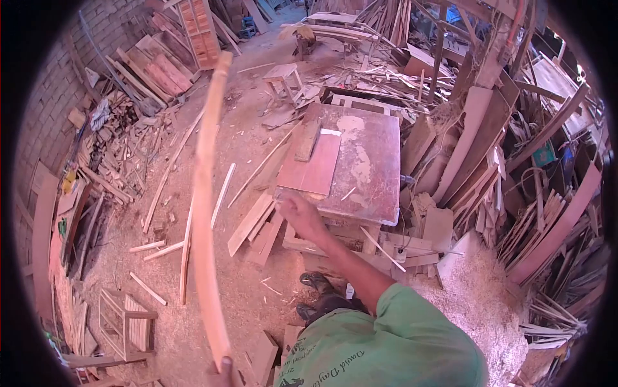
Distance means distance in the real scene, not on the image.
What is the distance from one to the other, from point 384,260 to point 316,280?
0.70 meters

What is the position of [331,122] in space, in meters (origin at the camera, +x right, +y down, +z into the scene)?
(0.093, -0.414, 1.030)

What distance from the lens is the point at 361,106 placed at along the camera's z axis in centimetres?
123.3

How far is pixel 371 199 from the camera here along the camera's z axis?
840 mm

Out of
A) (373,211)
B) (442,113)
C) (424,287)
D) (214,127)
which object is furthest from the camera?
(424,287)

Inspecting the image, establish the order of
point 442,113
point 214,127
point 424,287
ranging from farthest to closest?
point 424,287 > point 442,113 > point 214,127

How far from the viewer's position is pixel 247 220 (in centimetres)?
151.0

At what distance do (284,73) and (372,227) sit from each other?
5.762 feet

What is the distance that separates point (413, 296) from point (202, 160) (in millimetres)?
571

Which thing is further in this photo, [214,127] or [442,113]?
[442,113]

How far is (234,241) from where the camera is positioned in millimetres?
1419

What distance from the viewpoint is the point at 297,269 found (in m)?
1.40

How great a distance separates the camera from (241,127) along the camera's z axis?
2.08 metres

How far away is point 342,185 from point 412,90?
2110 millimetres

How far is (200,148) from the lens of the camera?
0.43 m

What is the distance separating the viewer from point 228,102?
2.27 meters

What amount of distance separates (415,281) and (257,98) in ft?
8.86

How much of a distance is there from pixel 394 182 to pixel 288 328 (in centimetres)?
116.9

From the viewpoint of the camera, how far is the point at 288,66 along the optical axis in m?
1.81

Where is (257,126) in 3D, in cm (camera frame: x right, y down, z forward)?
(-64.3, -80.6, 205.2)

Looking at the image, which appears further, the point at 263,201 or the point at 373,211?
the point at 263,201

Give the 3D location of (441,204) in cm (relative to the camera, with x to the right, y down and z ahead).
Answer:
(103.4, 4.7, 137.0)
